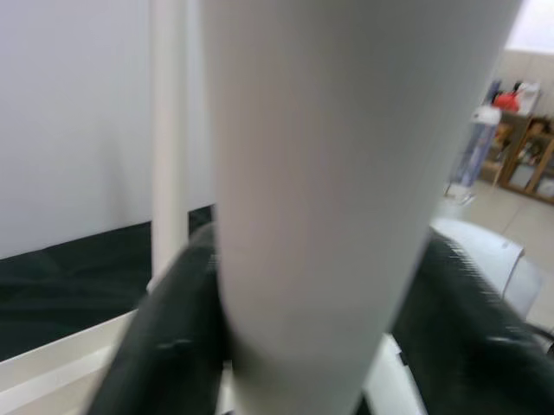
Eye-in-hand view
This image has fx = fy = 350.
the surface at 266,371 distance from lens: 6 centimeters
range to the surface at 467,123: 6 centimeters
depth at the surface at 354,364: 6 centimeters
more distant: the surface at 257,392 or the surface at 386,37: the surface at 257,392
depth reading for the surface at 227,341: 6 centimeters
